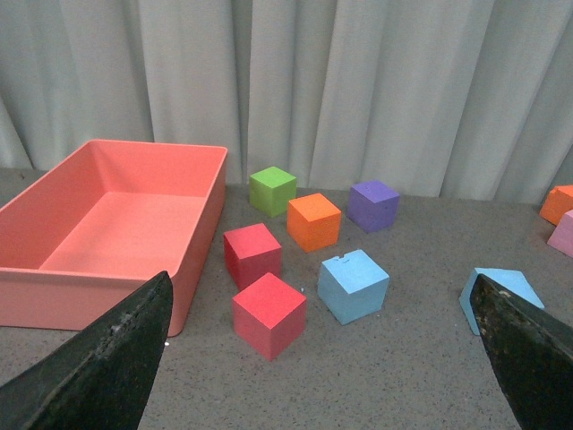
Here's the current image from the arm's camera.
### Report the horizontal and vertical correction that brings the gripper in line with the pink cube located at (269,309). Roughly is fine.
3 cm to the left and 20 cm down should do it.

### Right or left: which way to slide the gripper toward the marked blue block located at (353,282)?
Right!

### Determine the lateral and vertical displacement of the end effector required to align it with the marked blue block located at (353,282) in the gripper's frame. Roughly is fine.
To center the marked blue block located at (353,282) on the tool axis, the gripper moves 7 cm to the right and 20 cm down.

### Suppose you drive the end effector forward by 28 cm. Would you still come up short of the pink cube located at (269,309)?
no

